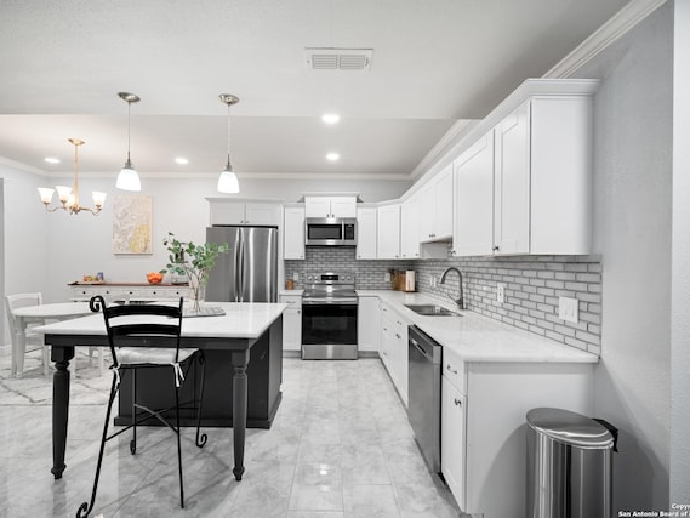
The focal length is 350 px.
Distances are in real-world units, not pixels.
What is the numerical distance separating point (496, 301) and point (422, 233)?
122cm

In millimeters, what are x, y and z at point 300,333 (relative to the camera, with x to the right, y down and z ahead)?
(-634, 1037, 4810)

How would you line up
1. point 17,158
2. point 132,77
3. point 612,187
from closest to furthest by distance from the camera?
point 612,187 < point 132,77 < point 17,158

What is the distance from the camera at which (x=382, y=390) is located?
364 cm

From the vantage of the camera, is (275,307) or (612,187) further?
(275,307)

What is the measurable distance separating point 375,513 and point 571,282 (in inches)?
64.2

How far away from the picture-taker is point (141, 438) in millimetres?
2556

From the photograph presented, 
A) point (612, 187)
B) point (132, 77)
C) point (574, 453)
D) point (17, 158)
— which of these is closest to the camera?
point (574, 453)

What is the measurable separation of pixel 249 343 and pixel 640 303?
1.91m

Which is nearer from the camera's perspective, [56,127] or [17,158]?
[56,127]

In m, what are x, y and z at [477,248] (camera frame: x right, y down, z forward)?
(0.87, -0.07, 2.30)

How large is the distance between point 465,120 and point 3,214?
20.1 ft

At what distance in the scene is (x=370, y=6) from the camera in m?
1.60

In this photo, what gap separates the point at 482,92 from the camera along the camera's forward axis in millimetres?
2394

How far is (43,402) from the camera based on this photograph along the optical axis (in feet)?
10.4

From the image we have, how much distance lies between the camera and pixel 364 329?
4.80 meters

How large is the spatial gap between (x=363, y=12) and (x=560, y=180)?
1254mm

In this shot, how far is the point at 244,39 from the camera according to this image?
1813 millimetres

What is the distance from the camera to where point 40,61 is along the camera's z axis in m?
1.99

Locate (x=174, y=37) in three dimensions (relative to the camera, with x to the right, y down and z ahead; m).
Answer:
(-0.90, -1.16, 1.78)

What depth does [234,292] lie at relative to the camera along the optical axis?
4561mm

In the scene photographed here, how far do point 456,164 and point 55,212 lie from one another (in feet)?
20.1

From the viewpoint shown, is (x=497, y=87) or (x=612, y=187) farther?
(x=497, y=87)
